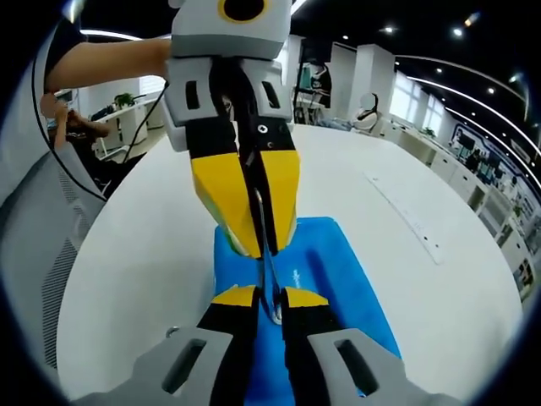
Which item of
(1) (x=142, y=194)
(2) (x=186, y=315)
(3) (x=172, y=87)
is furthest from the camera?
(1) (x=142, y=194)

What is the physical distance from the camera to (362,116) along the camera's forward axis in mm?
1849

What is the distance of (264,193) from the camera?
0.08 meters

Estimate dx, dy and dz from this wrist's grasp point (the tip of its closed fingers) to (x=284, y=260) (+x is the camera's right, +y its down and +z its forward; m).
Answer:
(0.010, -0.002, 0.070)

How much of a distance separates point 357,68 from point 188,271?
15.265 ft

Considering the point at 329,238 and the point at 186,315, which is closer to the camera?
the point at 186,315

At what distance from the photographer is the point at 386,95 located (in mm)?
2926

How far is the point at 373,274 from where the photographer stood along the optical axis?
188mm

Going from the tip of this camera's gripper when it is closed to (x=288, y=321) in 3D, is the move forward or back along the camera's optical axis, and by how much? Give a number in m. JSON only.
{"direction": "back", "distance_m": 0.055}

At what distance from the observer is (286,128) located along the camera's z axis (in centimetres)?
9.2

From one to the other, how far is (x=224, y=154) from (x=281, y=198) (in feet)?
0.11

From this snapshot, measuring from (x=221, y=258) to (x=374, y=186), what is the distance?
0.37 meters

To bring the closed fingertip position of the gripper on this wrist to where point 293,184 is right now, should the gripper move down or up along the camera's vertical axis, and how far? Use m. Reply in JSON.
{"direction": "up", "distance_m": 0.072}

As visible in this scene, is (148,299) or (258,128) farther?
(148,299)

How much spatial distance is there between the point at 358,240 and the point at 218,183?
22.5 centimetres

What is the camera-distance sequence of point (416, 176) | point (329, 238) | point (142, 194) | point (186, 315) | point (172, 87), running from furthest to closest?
1. point (416, 176)
2. point (142, 194)
3. point (329, 238)
4. point (186, 315)
5. point (172, 87)

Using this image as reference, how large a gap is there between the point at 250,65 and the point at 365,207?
0.29 meters

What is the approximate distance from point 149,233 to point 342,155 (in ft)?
1.69

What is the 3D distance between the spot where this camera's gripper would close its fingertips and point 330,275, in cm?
7.6

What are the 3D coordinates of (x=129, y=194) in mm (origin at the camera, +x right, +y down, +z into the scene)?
(-264, -23, 256)

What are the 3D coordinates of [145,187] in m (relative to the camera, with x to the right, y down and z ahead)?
(-0.238, -0.038, 0.277)

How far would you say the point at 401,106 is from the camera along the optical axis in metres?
3.35

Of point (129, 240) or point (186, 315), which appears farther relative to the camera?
point (129, 240)

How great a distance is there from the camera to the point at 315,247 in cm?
19.8

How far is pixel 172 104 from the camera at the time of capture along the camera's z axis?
2.73 inches

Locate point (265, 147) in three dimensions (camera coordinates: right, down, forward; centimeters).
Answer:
(-0.3, -2.9, 8.5)

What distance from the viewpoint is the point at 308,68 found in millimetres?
1426
